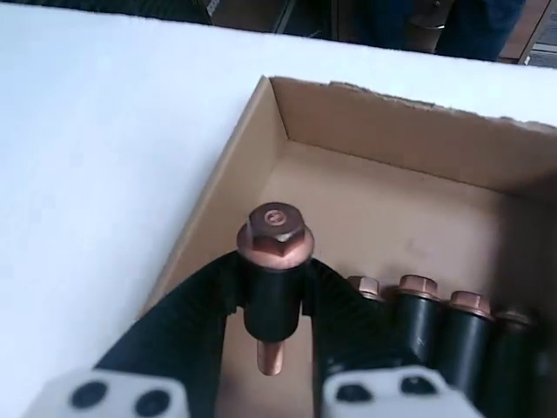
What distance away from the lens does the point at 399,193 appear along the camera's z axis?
0.213 meters

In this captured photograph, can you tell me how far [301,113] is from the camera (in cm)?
20.8

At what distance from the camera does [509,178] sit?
0.627 feet

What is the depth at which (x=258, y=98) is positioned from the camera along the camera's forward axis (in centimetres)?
19.6

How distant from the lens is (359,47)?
0.267 metres

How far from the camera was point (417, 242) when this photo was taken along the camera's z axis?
0.657 ft

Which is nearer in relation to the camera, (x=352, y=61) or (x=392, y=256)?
(x=392, y=256)

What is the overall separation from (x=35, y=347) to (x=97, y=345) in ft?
0.115

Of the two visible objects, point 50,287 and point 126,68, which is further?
point 126,68

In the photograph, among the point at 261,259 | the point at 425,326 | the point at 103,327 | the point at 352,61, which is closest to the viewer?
the point at 261,259

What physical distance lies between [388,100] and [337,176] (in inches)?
2.23

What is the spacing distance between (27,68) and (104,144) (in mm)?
115

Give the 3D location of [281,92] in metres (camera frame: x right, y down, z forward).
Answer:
(-0.002, -0.059, 0.200)

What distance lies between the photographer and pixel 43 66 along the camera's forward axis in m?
0.306

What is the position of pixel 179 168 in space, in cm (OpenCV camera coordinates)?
(-6.6, -2.5, 24.5)

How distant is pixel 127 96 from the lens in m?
0.279

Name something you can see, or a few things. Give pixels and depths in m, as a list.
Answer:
- cardboard box (393, 144): 0.201 m

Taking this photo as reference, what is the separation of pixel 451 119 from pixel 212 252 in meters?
0.126
